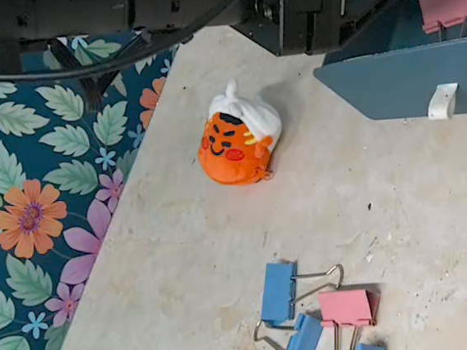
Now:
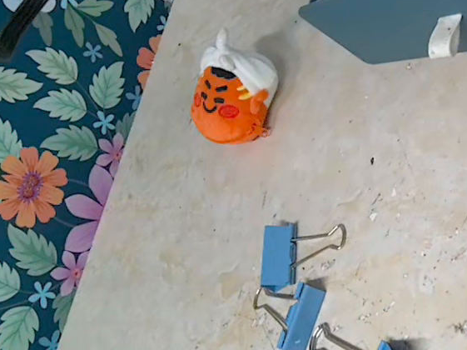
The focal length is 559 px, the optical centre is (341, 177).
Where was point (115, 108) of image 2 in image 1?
[116, 145]
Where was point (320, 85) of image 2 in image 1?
[321, 134]
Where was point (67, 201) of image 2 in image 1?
[65, 233]
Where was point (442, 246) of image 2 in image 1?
[433, 287]
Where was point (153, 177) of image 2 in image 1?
[155, 213]
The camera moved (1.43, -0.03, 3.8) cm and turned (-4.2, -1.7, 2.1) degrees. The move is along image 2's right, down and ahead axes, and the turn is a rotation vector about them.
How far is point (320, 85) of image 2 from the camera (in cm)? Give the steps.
Same point in image 1: (321, 134)
Lens distortion: small, but non-square pixels can throw off triangulation
Estimated depth ≈ 52.1 cm
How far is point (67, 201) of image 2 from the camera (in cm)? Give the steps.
Same point in image 1: (65, 233)
Lens distortion: small
With the camera's turn undone = (65, 233) rotated by (4.2, 1.7, -2.1) degrees = (88, 201)
Shift in x = 88 - 67 = 21 px
Pixels from centre = 88 - 341 = -253 px
Depth = (focal length × move right - pixels from centre × move ahead) / shift = (559 × 1.43 - (-253) × 3.8) / 21 = (799.37 - (-961.4)) / 21 = 1760.77 / 21 = 83.8 cm
